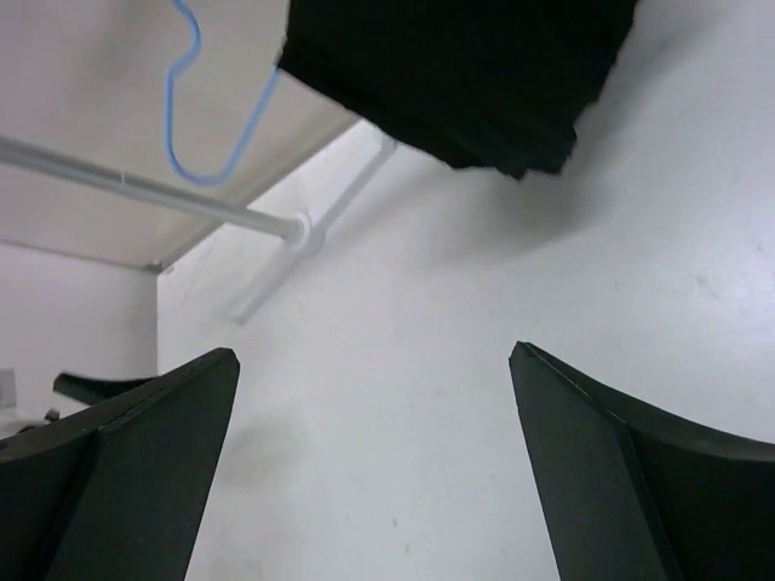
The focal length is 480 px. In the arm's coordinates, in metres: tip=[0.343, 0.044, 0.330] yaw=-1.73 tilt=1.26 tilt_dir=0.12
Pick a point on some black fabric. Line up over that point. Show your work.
Black fabric: pixel (486, 84)
Going straight down, the gripper lands at: (639, 400)
Offset right in the image ≈ -0.013 m
Offset up in the image ≈ 0.184 m
Image right, in the arm's axes = (cos(yaw), sin(yaw)) = (cos(-1.73), sin(-1.73)) = (-0.159, -0.987)
Image up, in the arm's axes = (-sin(yaw), cos(yaw)) = (0.987, -0.159)
Move = offset right · image right + offset up · image up = -0.013 · (-0.159, -0.987) + 0.184 · (0.987, -0.159) = (0.184, -0.016) m
Target = tip + move = (0.343, 0.044) + (0.184, -0.016) = (0.527, 0.028) m
Distance to move = √(0.184² + (-0.016)²) = 0.185 m
Lined up already (within 0.02 m)? 0.185 ≥ 0.02, so no
